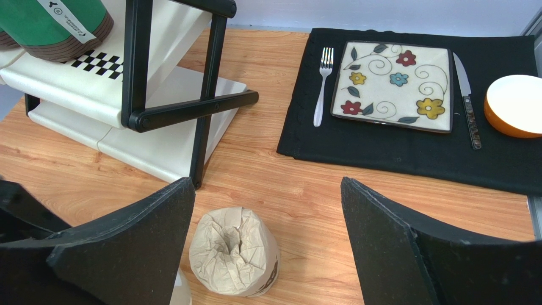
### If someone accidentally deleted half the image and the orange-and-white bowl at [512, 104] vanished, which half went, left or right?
right

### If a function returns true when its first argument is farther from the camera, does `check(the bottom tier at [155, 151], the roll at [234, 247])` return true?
yes

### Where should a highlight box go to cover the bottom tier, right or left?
left

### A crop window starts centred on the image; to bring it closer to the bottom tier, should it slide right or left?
left

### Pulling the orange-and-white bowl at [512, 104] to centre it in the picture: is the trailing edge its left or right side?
right

